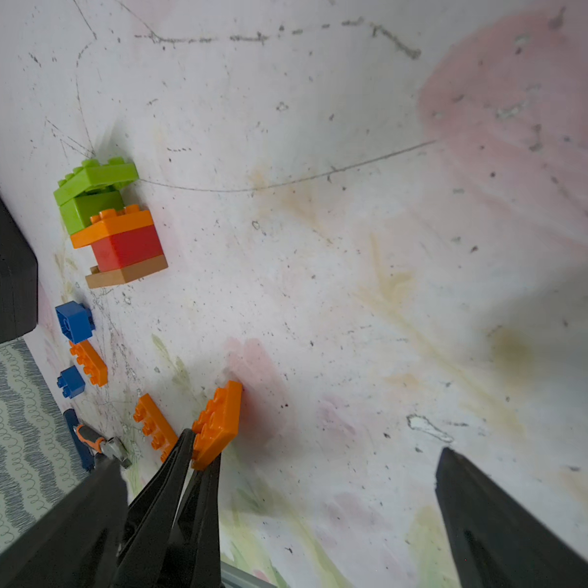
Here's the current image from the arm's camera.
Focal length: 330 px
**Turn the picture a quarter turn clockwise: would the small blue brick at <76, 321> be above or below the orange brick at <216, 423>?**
above

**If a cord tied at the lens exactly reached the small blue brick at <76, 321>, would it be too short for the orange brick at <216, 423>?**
no

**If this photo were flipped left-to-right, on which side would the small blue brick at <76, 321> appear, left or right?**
right

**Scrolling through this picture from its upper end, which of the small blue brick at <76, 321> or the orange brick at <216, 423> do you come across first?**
the small blue brick

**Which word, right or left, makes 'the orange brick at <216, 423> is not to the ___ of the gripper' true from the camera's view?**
right

